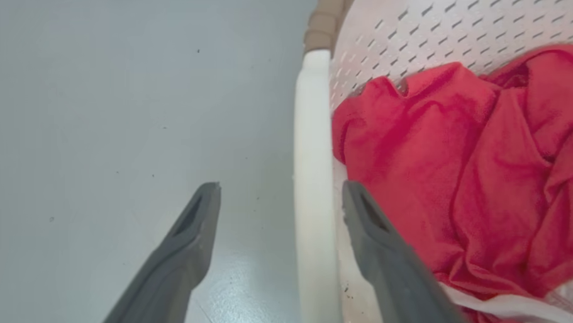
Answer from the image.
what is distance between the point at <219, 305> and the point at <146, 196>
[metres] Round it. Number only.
0.10
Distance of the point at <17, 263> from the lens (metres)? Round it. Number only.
0.24
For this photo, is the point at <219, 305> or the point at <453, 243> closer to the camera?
point at <453, 243>
